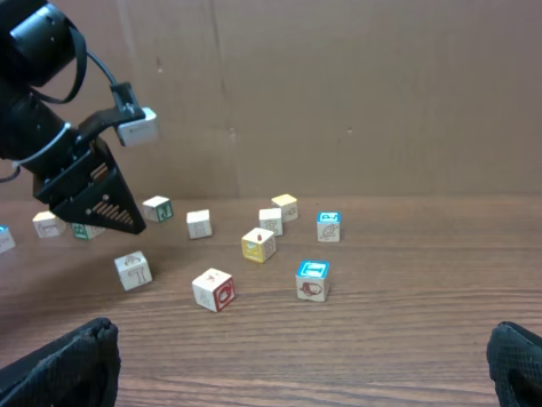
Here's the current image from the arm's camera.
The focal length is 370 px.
Does the wooden cube at (x=213, y=286) lie closer to the camera than the green-faced cube at (x=157, y=206), or farther from it?
closer
Quick check: is the wooden cube at (x=213, y=286) more than 80 millimeters wide? (yes/no)
no
Which horizontal direction should the green-faced cube at (x=157, y=206) be moved so that it is in the centre of the image, not off to one side?
right
Image-space vertical direction of the green-faced cube at (x=157, y=206) relative to the wooden cube at (x=213, y=286): up or down?
up
